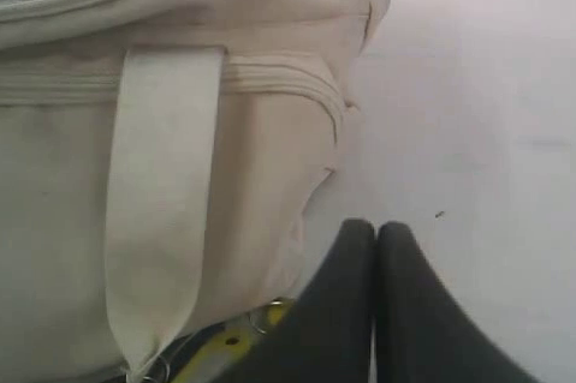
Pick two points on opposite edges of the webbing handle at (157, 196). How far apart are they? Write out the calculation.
Physical span ≈ 13.1 cm
Endpoints: (140, 382), (172, 49)
Apparent span = √((172 - 140)² + (382 - 49)²) = 335 px
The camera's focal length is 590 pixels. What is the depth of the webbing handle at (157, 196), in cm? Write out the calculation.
Depth = focal length × physical span / apparent span = 590 × 13.1 / 335 = 23.1 cm
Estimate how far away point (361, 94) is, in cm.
45.7
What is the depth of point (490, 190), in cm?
37.3
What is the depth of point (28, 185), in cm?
23.4
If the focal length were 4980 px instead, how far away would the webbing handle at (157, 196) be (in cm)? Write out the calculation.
Depth = focal length × physical span / apparent span = 4980 × 13.1 / 335 = 194.7 cm
